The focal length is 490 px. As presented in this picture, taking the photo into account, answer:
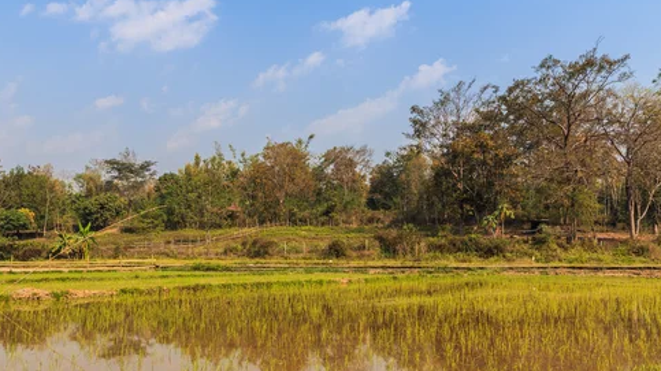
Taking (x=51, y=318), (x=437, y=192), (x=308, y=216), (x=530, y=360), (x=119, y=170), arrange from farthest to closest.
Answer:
(x=119, y=170), (x=308, y=216), (x=437, y=192), (x=51, y=318), (x=530, y=360)

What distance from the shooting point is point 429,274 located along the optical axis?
21255 millimetres

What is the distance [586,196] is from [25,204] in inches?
2096

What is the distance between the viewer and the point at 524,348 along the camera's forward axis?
28.3 feet

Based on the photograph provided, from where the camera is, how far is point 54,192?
55.7 meters

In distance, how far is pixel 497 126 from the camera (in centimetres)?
4064

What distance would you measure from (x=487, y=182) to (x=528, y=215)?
7007mm

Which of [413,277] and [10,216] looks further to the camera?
[10,216]

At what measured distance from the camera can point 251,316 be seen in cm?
1187

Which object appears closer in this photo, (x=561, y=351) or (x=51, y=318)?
(x=561, y=351)

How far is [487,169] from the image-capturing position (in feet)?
126

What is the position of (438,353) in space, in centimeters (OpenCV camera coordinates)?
(182, 284, 848)

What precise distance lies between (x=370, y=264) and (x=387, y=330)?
1518 centimetres

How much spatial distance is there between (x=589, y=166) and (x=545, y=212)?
7327 mm

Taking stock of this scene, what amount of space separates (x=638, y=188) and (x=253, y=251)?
29775mm

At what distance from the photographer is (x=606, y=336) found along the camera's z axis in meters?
9.56

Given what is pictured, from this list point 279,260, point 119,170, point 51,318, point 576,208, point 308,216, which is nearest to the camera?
point 51,318

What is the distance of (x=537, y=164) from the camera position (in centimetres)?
3512

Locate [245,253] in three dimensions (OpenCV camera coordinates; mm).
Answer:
(-5567, 4475, 32161)

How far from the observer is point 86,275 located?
21.2 m

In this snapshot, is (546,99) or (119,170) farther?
(119,170)

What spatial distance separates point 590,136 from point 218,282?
95.6 feet

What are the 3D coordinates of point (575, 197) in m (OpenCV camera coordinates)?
(16.77, 0.83, 34.30)
